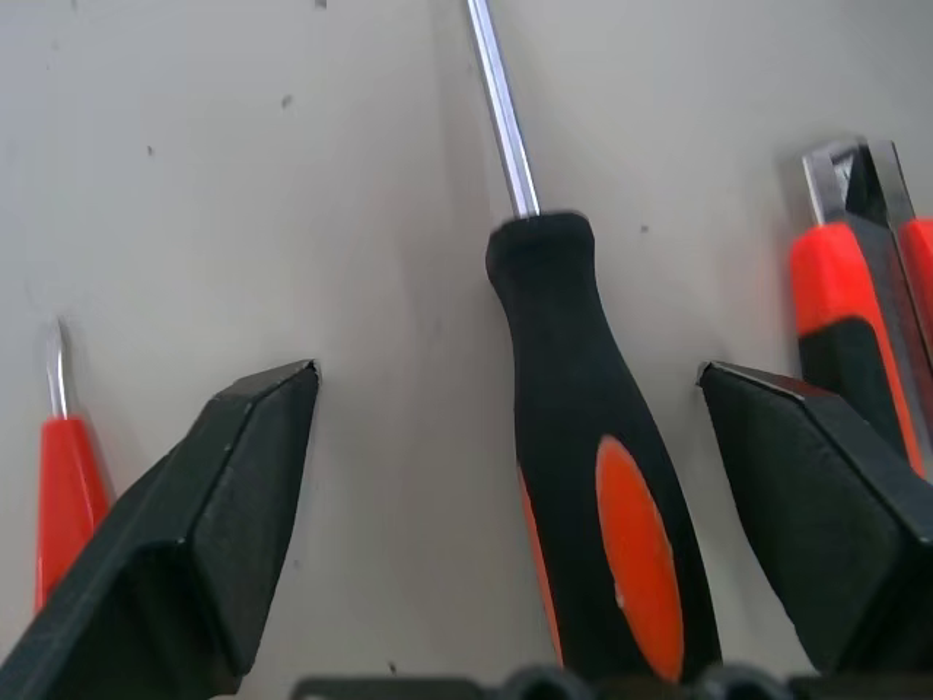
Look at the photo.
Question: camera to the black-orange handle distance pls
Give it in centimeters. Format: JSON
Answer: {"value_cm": 8}

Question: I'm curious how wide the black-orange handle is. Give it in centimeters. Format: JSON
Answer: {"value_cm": 2}

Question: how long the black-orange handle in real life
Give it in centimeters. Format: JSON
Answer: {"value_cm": 7}

